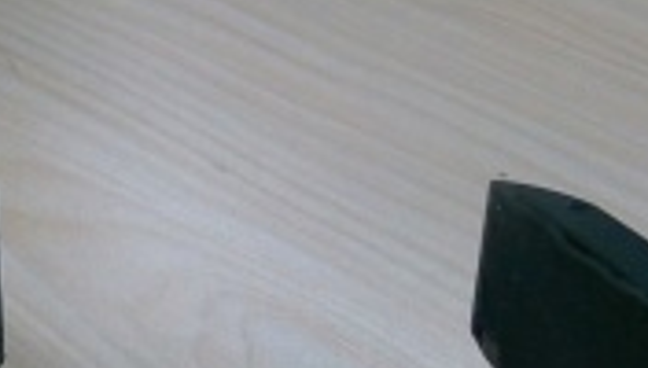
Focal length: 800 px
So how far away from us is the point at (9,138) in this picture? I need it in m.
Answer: 0.252
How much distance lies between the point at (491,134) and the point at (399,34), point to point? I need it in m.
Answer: 0.053
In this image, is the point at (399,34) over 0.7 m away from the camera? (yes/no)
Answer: No
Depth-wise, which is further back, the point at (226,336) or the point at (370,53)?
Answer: point at (370,53)
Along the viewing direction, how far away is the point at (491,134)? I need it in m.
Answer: 0.285
